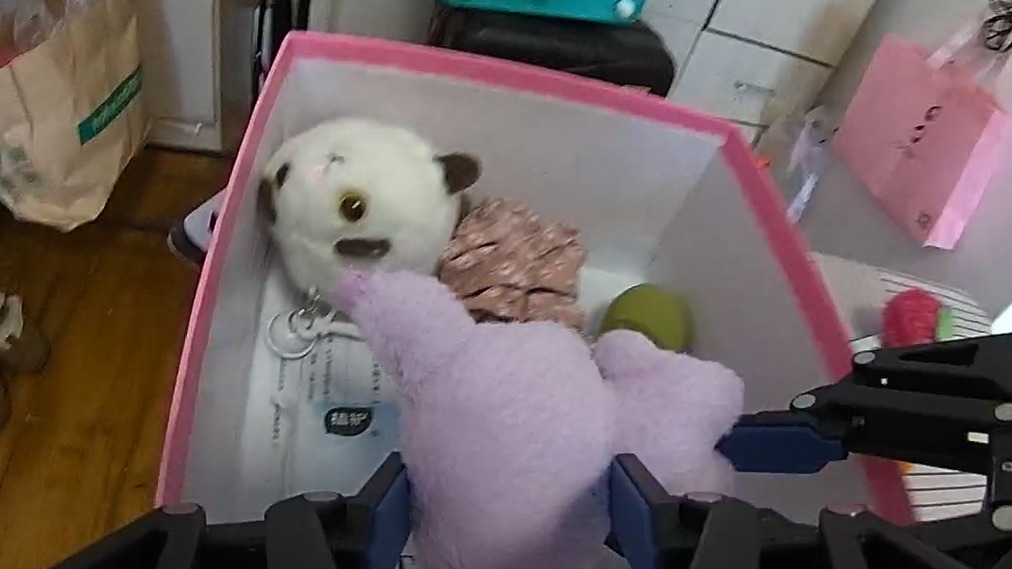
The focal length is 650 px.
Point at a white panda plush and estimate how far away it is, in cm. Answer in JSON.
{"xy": [363, 195], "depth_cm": 21.9}
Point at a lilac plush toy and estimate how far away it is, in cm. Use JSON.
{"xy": [517, 418], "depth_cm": 14.1}
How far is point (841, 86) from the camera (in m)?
1.15
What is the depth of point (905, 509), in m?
0.17
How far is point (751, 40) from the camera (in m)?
1.10
